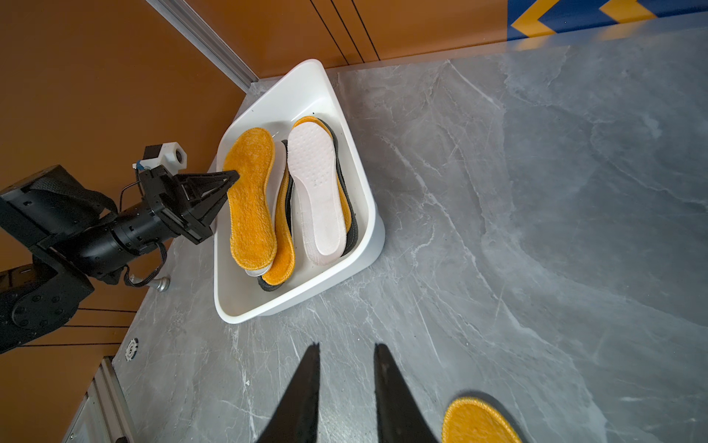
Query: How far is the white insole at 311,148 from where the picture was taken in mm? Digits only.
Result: 390
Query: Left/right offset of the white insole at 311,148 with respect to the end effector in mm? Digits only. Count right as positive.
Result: -59
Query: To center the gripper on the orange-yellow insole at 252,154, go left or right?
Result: left
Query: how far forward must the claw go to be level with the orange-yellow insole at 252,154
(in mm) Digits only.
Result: 327
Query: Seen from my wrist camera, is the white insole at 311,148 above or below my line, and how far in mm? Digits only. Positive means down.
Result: -3
